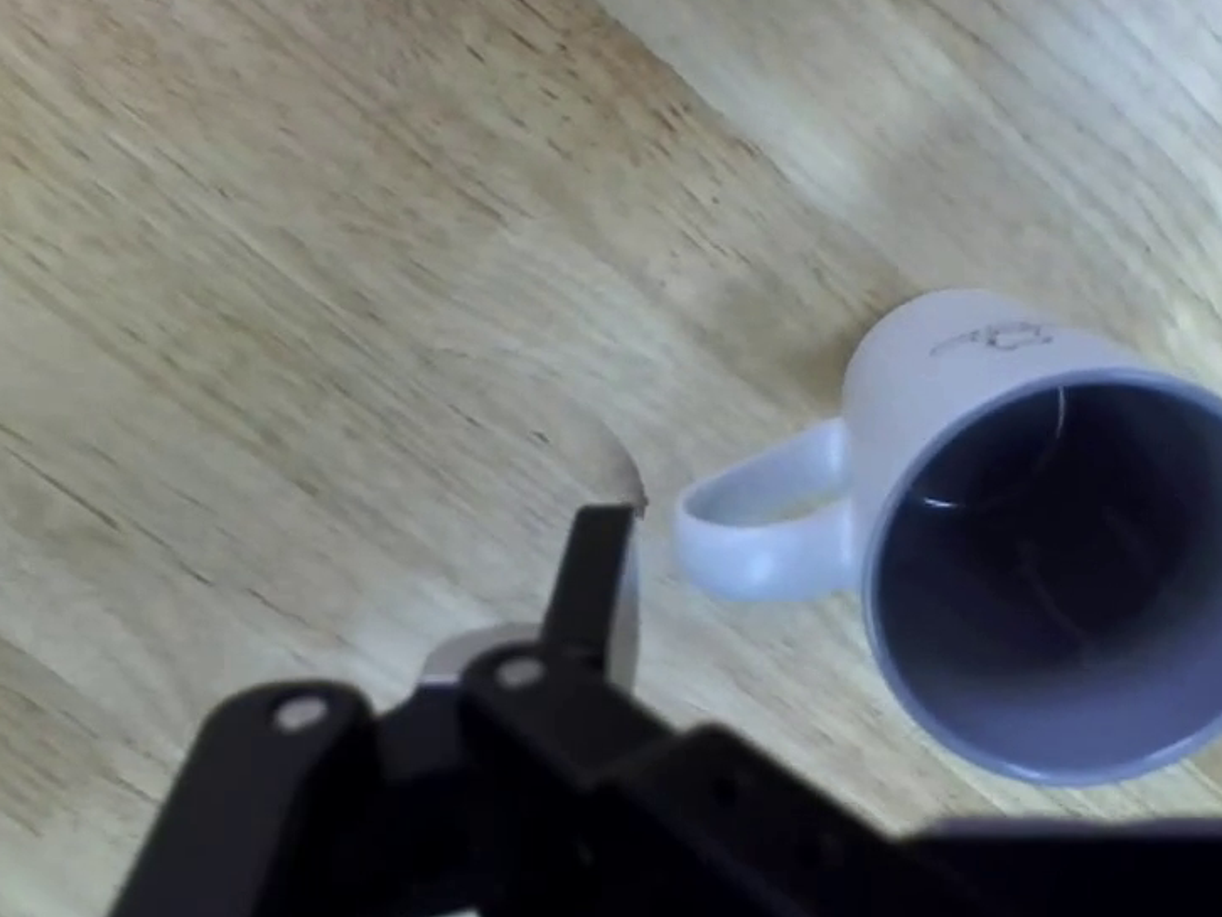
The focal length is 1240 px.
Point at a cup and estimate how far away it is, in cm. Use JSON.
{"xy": [1047, 506], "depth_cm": 33.4}
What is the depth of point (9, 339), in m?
0.34
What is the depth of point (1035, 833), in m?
0.10
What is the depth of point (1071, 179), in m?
0.34
